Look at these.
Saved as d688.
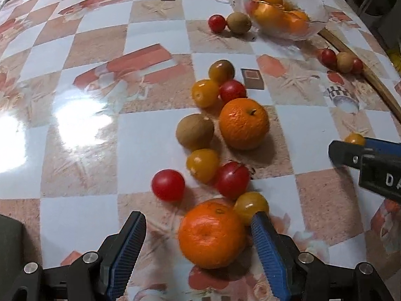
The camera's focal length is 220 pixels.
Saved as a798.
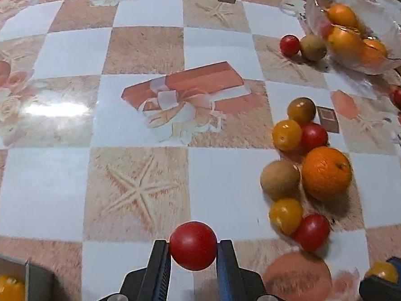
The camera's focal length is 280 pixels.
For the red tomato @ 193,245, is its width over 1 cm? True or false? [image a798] true
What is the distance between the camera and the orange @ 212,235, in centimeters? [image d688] 10.8 cm
